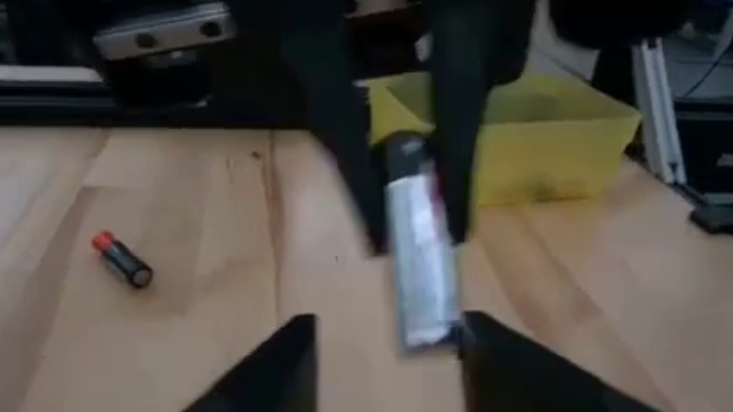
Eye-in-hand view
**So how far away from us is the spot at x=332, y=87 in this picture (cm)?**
The spot at x=332, y=87 lies at roughly 13.3 centimetres from the camera.

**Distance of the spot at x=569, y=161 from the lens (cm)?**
Seen from the camera, the spot at x=569, y=161 lies at a depth of 43.7 centimetres.

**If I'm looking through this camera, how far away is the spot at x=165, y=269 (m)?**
From the viewpoint of this photo, the spot at x=165, y=269 is 0.332 metres away.

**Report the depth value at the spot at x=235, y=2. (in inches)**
The camera sees the spot at x=235, y=2 at a depth of 5.4 inches.

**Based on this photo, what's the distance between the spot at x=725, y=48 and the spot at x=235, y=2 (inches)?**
Measured in 3D, the distance from the spot at x=725, y=48 to the spot at x=235, y=2 is 206.4 inches.

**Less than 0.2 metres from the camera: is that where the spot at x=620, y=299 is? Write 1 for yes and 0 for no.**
0

